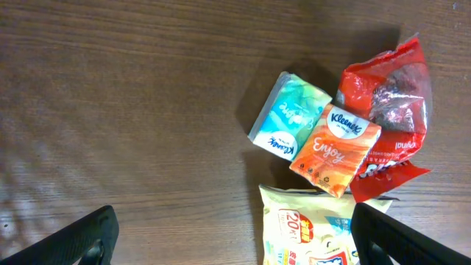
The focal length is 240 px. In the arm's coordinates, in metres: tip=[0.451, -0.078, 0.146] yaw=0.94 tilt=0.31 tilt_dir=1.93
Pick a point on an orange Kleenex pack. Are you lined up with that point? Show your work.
Orange Kleenex pack: at (335, 150)
Spot straight below the gripper: (209, 135)
Error right in the image ≈ 0.111 m
Error up in the image ≈ -0.006 m
Image right, in the arm's axes = (cos(yaw), sin(yaw)) = (cos(0.94), sin(0.94)) = (0.590, 0.808)
Image up, in the arm's axes = (-sin(yaw), cos(yaw)) = (-0.808, 0.590)
Move = error right × image right + error up × image up = 0.111 × (0.590, 0.808) + (-0.006) × (-0.808, 0.590) = (0.070, 0.086) m
Target = tip + move = (0.451, -0.078) + (0.070, 0.086) = (0.521, 0.008) m
Length of the move = √(0.070² + 0.086²) = 0.111 m
Lined up (within 0.02 m)? 0.111 ≥ 0.02, so no
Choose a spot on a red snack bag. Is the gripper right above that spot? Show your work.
Red snack bag: at (390, 110)
Spot straight below the gripper: (209, 135)
Error right in the image ≈ 0.169 m
Error up in the image ≈ 0.029 m
Image right, in the arm's axes = (cos(yaw), sin(yaw)) = (cos(0.94), sin(0.94)) = (0.590, 0.808)
Image up, in the arm's axes = (-sin(yaw), cos(yaw)) = (-0.808, 0.590)
Move = error right × image right + error up × image up = 0.169 × (0.590, 0.808) + 0.029 × (-0.808, 0.590) = (0.076, 0.154) m
Target = tip + move = (0.451, -0.078) + (0.076, 0.154) = (0.527, 0.076) m
Length of the move = √(0.076² + 0.154²) = 0.172 m
Lined up (within 0.02 m)? 0.172 ≥ 0.02, so no
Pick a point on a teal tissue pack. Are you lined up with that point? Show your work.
Teal tissue pack: at (288, 118)
Spot straight below the gripper: (209, 135)
Error right in the image ≈ 0.073 m
Error up in the image ≈ 0.021 m
Image right, in the arm's axes = (cos(yaw), sin(yaw)) = (cos(0.94), sin(0.94)) = (0.590, 0.808)
Image up, in the arm's axes = (-sin(yaw), cos(yaw)) = (-0.808, 0.590)
Move = error right × image right + error up × image up = 0.073 × (0.590, 0.808) + 0.021 × (-0.808, 0.590) = (0.026, 0.071) m
Target = tip + move = (0.451, -0.078) + (0.026, 0.071) = (0.477, -0.007) m
Length of the move = √(0.026² + 0.071²) = 0.076 m
Lined up (within 0.02 m)? 0.076 ≥ 0.02, so no
